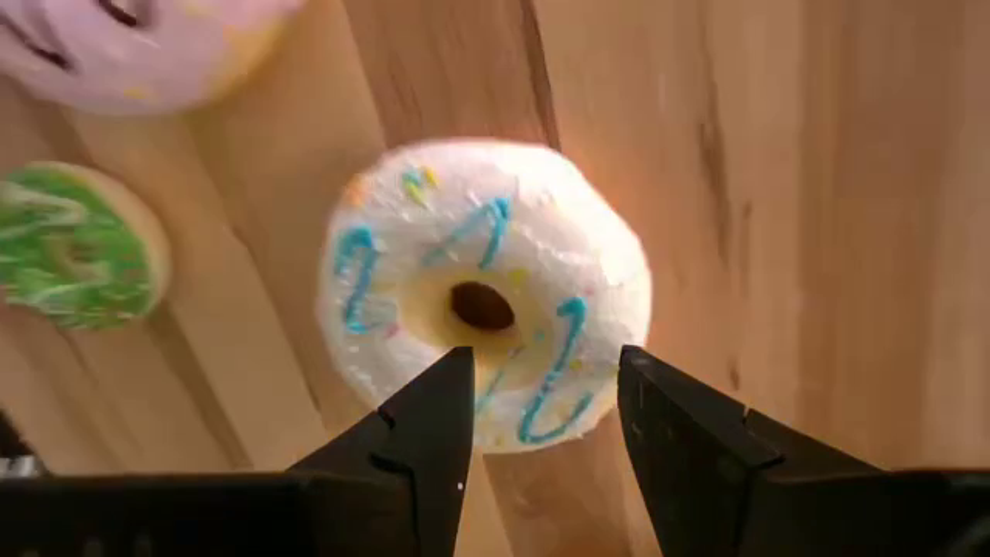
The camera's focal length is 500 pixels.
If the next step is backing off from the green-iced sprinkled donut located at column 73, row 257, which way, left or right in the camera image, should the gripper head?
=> Right.
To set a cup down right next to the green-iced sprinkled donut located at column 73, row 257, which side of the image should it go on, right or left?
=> Left.
